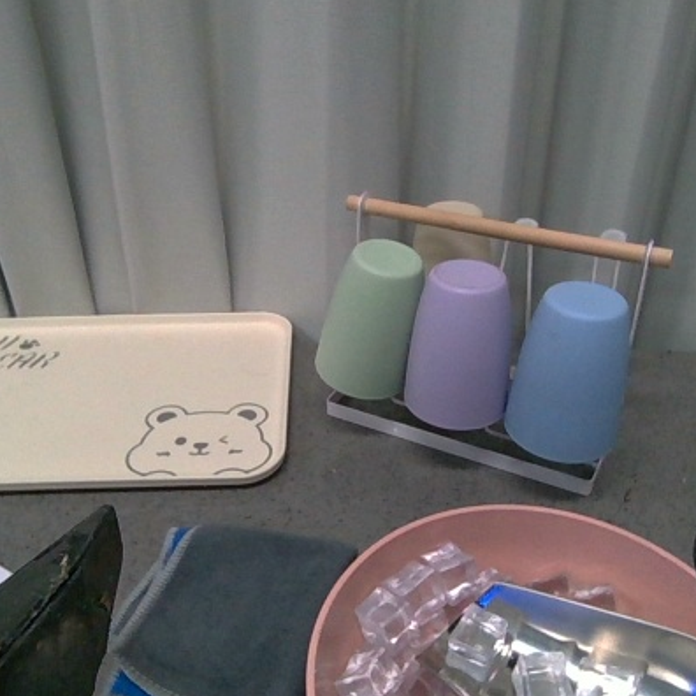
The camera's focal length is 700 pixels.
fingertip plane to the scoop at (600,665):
12.1 cm
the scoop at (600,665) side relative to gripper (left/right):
Right
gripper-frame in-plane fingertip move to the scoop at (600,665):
Right by 10.6 cm and down by 19.4 cm
